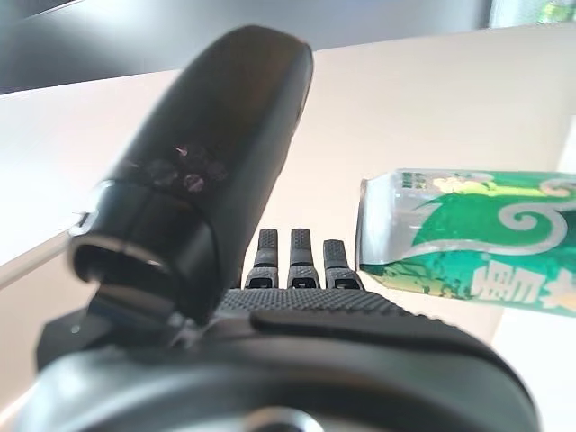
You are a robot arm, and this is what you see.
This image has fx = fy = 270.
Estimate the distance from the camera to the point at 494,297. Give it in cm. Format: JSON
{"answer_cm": 10.9}
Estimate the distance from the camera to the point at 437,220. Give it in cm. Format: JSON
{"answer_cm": 11.0}
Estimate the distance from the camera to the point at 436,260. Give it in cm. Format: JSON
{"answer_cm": 10.9}
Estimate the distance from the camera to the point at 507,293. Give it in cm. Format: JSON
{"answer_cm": 10.5}
